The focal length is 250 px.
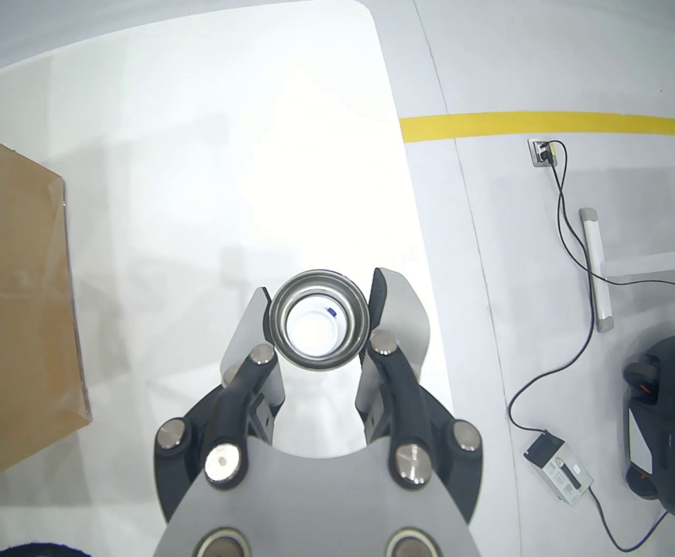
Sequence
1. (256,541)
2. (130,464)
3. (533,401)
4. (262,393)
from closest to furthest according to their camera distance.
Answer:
(256,541) < (262,393) < (130,464) < (533,401)

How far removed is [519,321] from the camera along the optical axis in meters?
0.877

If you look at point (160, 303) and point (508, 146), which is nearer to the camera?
point (160, 303)

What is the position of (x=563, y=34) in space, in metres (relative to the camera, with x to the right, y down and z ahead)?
(1.151, -1.198, 1.040)

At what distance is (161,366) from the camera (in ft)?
0.749

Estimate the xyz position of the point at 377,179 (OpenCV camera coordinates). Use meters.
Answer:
(0.049, -0.098, 0.251)

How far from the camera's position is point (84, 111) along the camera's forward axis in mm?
233

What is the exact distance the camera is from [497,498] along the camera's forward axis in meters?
0.811

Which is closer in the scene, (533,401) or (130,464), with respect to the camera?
(130,464)

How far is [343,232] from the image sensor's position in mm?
246

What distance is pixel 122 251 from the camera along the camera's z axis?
231 mm

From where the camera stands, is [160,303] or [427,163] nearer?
[160,303]

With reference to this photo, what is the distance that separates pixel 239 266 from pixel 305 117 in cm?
16.2

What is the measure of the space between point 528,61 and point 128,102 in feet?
5.070

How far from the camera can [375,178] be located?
25.1cm

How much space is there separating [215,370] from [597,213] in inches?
57.26

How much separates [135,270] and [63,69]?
0.773 feet

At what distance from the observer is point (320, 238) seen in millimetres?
244

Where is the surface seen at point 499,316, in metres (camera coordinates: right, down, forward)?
(0.600, 0.131, 0.874)

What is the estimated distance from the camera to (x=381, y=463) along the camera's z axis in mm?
58

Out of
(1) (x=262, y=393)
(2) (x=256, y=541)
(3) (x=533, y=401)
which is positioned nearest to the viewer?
(2) (x=256, y=541)

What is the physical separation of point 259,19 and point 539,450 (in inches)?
51.17

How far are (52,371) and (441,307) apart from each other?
906 mm
